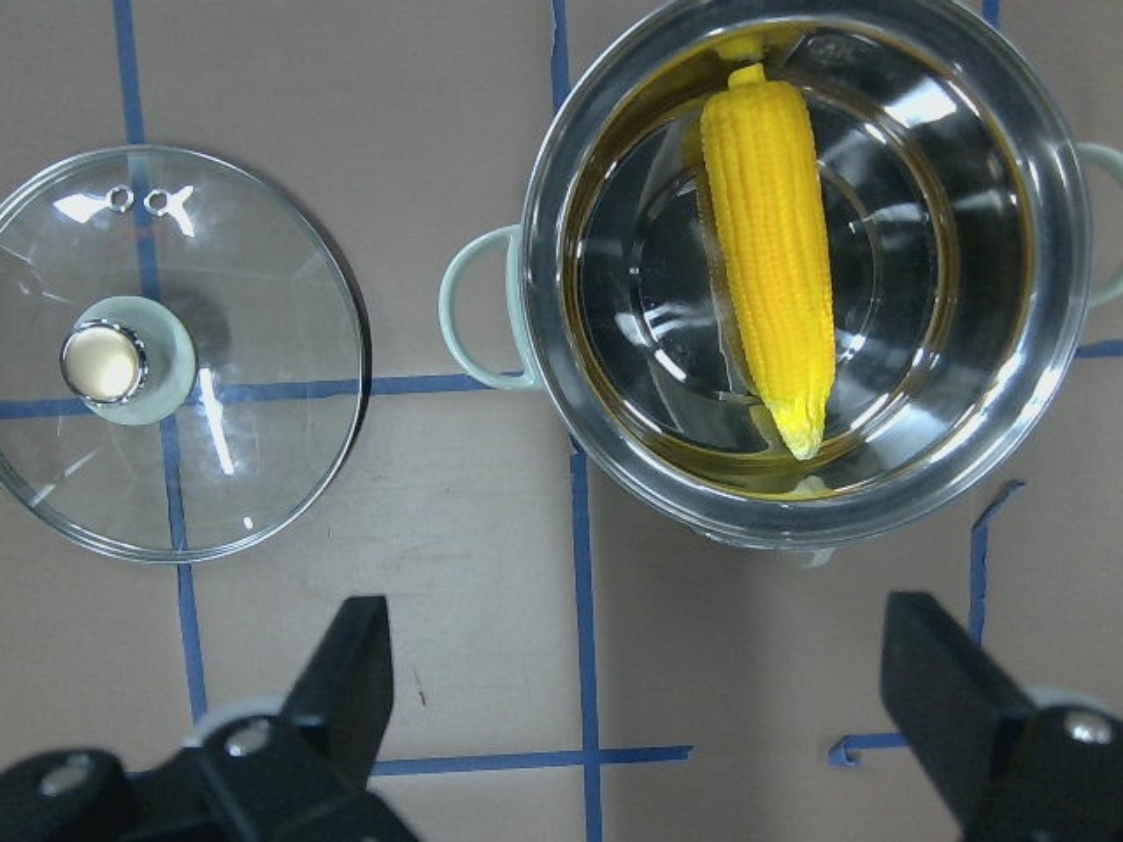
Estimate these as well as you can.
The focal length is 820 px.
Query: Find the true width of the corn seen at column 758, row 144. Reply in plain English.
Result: The corn seen at column 758, row 144 has a width of 47 mm.
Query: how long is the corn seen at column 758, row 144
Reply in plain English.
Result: Physically, the corn seen at column 758, row 144 is about 185 mm in length.
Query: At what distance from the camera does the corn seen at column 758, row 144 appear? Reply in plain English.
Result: The corn seen at column 758, row 144 has a depth from the camera of 370 mm.
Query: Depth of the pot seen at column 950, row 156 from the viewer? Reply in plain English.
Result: The pot seen at column 950, row 156 is at a depth of 376 mm.
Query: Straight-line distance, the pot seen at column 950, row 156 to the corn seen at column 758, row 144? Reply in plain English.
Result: The distance separating the pot seen at column 950, row 156 and the corn seen at column 758, row 144 is roughly 90 mm.
